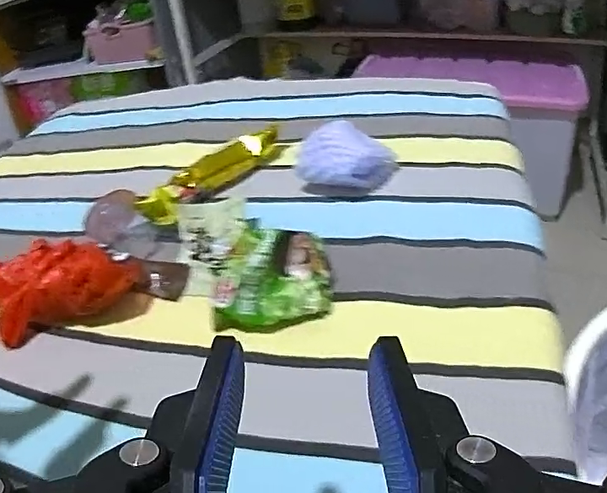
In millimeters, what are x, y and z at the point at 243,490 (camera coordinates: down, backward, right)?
(107, -208, -26)

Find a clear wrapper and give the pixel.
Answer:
(115, 217)

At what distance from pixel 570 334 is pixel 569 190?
0.51 m

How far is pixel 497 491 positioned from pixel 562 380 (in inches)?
7.69

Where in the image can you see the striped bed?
(387,323)

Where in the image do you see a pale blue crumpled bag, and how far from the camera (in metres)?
[346, 154], 0.362 metres

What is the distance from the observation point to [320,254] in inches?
11.99

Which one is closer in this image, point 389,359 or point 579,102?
point 389,359

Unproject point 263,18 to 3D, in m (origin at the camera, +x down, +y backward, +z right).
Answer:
(-0.630, -1.335, -0.111)

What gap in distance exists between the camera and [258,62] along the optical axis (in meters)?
1.47

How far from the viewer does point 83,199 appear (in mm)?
447

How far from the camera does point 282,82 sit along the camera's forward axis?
59.0cm

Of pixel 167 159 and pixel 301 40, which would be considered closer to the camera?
pixel 167 159

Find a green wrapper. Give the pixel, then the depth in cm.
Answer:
(275, 289), 29.1 cm

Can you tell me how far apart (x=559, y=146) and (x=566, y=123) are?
0.193 ft

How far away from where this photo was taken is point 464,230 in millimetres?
333

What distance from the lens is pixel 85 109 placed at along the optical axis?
2.156 feet

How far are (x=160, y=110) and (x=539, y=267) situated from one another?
472mm

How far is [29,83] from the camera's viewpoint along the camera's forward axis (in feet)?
4.66

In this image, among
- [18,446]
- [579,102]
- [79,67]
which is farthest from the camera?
[79,67]

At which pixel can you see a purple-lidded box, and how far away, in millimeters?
(537, 83), 1015 millimeters

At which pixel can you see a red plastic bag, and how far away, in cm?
(61, 286), 28.7 cm

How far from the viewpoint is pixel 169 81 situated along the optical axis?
47.48 inches
